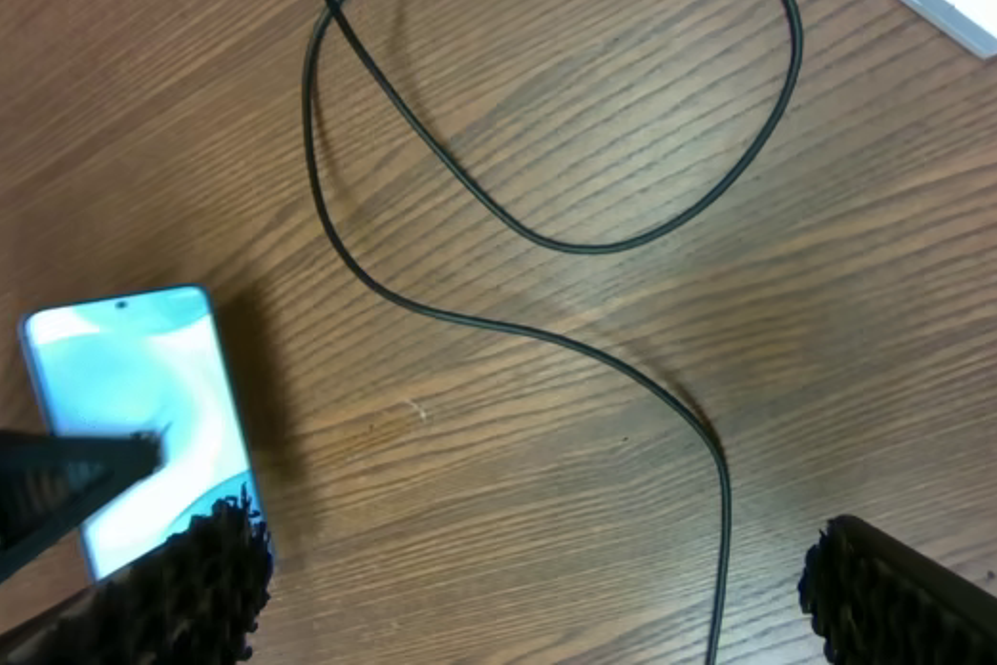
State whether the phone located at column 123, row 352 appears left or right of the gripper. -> left
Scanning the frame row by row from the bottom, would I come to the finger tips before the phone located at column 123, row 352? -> yes
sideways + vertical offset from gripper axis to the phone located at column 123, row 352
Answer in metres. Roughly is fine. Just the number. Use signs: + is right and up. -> -0.21, -0.07
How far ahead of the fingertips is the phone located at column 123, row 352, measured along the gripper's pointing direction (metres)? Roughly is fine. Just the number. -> 0.19
